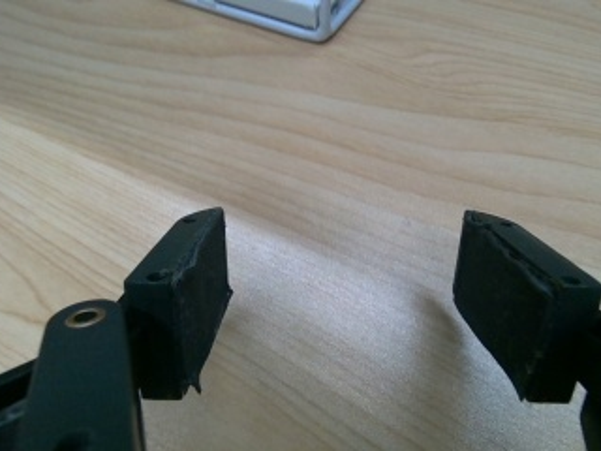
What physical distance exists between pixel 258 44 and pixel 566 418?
167mm

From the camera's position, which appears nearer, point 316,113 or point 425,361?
point 425,361

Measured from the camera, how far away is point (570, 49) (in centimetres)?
17.0

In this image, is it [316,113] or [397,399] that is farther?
[316,113]

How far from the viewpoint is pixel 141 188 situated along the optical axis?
0.441 ft

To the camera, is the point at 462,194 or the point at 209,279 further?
the point at 462,194

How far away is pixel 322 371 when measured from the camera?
0.336 ft

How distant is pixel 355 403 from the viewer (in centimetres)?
9.8

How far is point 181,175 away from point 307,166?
0.042m

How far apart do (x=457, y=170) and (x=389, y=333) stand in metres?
0.063

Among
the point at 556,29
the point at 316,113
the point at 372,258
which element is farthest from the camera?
the point at 556,29

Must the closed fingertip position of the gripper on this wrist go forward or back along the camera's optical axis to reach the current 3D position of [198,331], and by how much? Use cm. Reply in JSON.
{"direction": "back", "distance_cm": 3.4}

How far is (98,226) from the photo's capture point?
12.7 cm

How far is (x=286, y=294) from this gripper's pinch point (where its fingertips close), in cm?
2.0

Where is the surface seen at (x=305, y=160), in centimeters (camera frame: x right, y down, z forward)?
(0.2, -2.2, 14.0)

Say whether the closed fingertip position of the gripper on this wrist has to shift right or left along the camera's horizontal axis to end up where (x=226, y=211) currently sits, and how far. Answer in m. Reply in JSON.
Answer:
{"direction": "left", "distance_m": 0.034}

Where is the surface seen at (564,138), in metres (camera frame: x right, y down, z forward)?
(0.095, -0.031, 0.144)

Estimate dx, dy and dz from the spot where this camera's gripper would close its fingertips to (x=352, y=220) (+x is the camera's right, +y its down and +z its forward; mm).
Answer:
(5, -8, 14)

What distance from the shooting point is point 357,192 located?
0.132 metres

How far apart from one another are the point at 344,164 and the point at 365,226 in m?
0.025

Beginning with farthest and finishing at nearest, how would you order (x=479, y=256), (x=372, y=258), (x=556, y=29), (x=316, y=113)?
(x=556, y=29) > (x=316, y=113) > (x=372, y=258) > (x=479, y=256)

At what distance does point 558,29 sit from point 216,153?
0.161 metres

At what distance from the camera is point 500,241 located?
0.079 metres

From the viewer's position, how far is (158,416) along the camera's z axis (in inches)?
3.84

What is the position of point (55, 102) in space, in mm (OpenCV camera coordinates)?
(-94, -47, 157)

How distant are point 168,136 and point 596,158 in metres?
0.150

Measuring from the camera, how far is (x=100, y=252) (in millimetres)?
122
